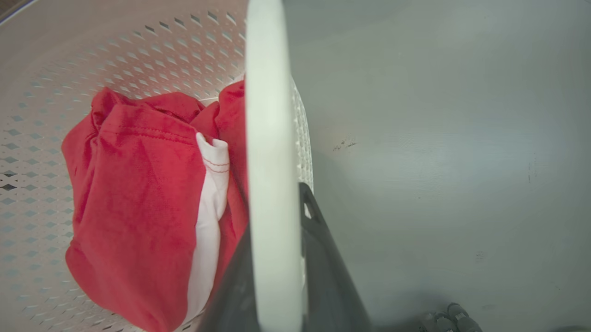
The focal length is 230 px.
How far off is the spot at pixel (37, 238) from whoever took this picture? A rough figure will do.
About 0.19 meters

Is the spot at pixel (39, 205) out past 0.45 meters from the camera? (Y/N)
N

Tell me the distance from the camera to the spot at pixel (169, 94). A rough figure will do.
About 0.20 meters

